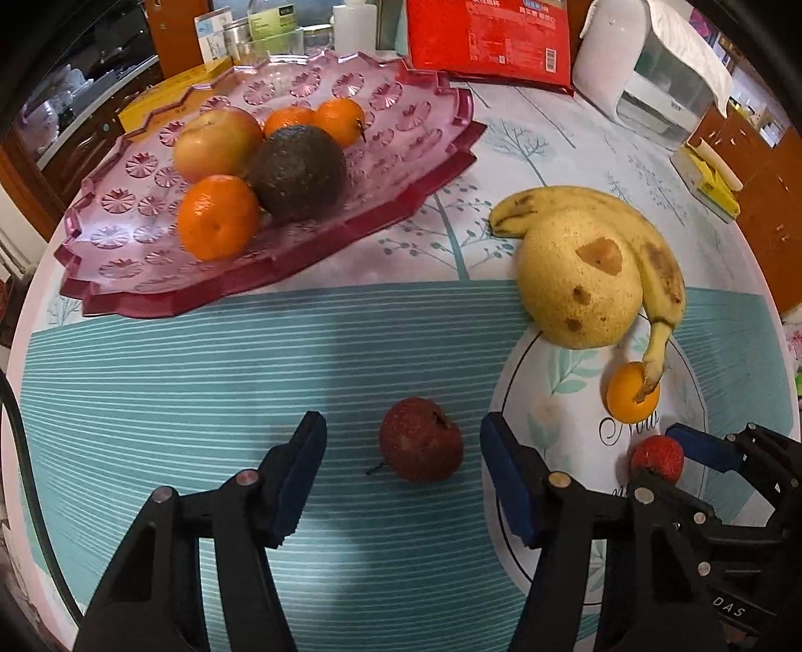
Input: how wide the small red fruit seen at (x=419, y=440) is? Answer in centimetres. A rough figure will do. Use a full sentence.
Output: The breadth of the small red fruit seen at (x=419, y=440) is about 3 centimetres.
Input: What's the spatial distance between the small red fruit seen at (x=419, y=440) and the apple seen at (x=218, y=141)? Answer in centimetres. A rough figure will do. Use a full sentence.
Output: Between the small red fruit seen at (x=419, y=440) and the apple seen at (x=218, y=141), the distance is 21 centimetres.
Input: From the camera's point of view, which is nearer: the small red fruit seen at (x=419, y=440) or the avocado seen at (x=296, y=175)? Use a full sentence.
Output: For the small red fruit seen at (x=419, y=440) versus the avocado seen at (x=296, y=175), closer to the camera is the small red fruit.
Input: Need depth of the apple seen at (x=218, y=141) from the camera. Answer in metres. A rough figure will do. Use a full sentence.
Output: The z-distance from the camera to the apple seen at (x=218, y=141) is 0.14 metres.
